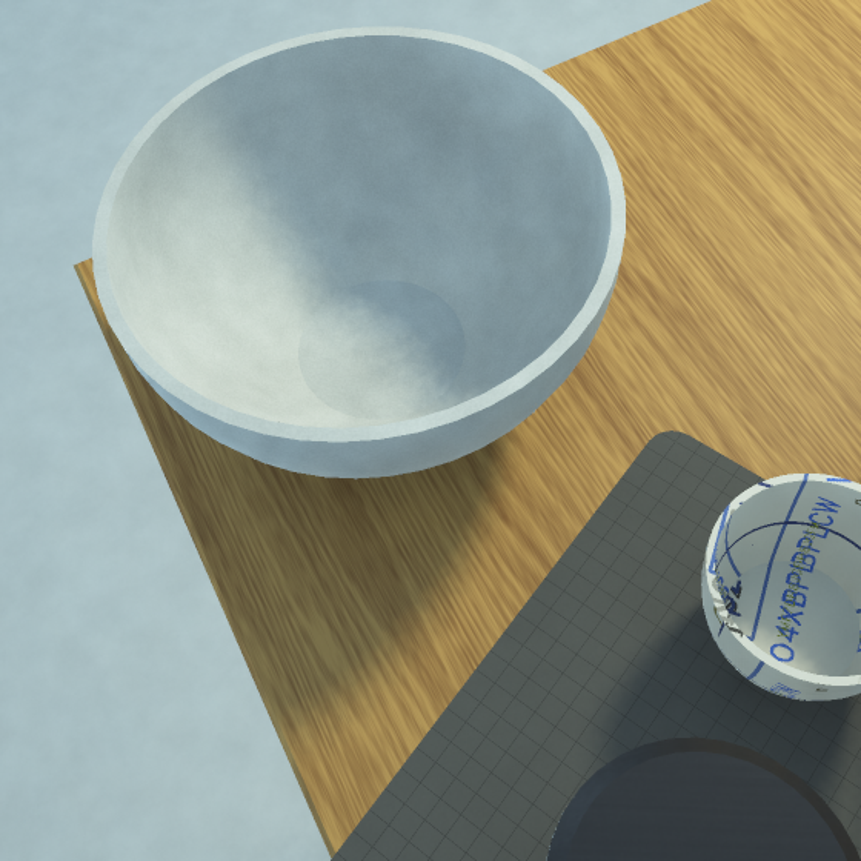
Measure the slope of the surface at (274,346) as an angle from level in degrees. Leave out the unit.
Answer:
36
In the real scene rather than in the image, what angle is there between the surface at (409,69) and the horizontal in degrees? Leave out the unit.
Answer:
81
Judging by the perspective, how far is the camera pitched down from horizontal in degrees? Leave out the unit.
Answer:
60
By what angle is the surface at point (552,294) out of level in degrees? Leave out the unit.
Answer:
51
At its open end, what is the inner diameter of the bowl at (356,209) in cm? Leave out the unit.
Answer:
16.7
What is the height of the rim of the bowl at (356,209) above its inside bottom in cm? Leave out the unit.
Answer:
8.1
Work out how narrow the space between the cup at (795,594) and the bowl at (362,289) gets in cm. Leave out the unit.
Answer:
6.4
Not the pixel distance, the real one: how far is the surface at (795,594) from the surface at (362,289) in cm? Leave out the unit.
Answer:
20.4
